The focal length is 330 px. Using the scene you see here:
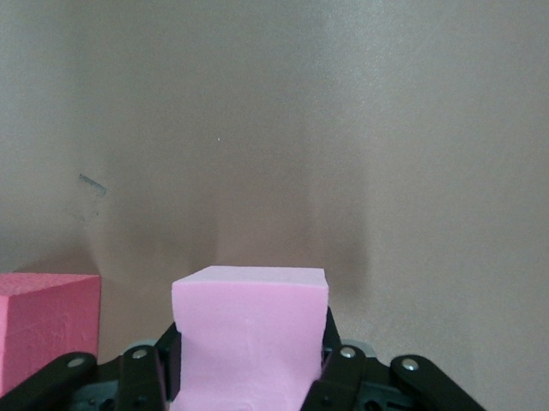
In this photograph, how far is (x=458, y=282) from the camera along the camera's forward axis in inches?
6.79

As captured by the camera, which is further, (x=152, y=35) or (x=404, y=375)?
(x=152, y=35)

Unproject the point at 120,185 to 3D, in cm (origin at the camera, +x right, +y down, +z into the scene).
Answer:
(-9.2, -1.4, 19.4)

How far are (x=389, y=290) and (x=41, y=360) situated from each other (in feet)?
0.562

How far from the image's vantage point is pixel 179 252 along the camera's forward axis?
0.188 metres

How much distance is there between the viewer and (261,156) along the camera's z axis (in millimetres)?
186

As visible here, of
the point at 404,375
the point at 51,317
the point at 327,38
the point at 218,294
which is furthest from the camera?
the point at 327,38

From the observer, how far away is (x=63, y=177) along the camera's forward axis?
0.648ft

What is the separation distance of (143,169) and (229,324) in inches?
4.40

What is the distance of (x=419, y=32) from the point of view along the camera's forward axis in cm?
18.2

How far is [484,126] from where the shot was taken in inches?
6.92

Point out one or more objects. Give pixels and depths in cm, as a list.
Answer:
- pink cube (250, 334): 12.6 cm

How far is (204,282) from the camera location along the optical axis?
0.126 metres

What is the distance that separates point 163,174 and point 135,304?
76 mm

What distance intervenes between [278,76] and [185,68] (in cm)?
5.5

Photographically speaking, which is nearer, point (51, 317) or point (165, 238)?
point (51, 317)

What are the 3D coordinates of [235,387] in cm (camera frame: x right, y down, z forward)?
(-1.6, 6.9, 12.7)

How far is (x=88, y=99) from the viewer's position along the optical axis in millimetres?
199
